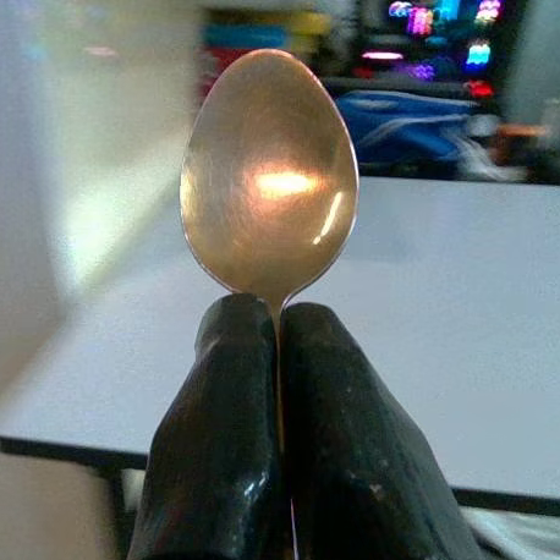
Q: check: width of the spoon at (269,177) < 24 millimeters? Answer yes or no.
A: no
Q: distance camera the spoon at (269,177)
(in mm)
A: 117 millimeters
